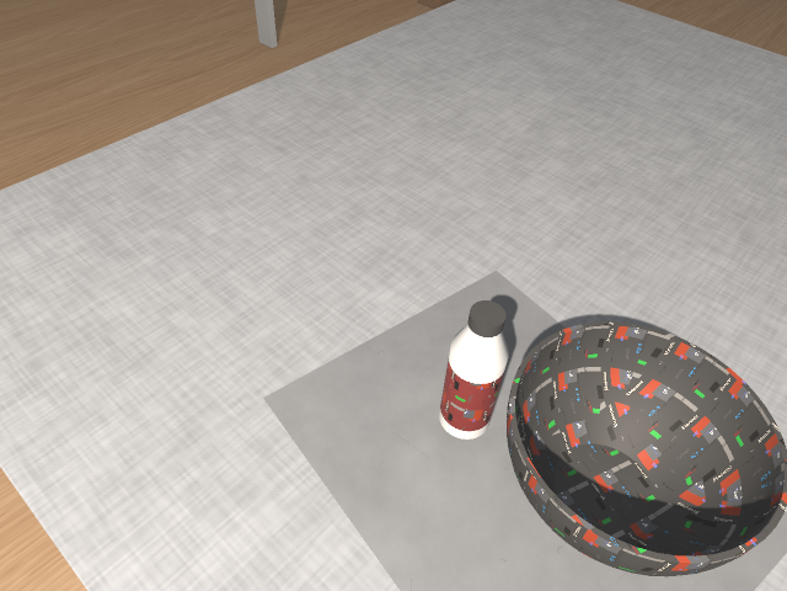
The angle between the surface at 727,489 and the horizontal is 63 degrees.
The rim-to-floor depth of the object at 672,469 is 11 cm.
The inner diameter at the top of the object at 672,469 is 21 cm.
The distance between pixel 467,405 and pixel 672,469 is 20 cm.
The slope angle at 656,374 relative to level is 72 degrees.
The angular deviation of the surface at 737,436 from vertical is 16 degrees.
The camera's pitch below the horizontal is 46 degrees.
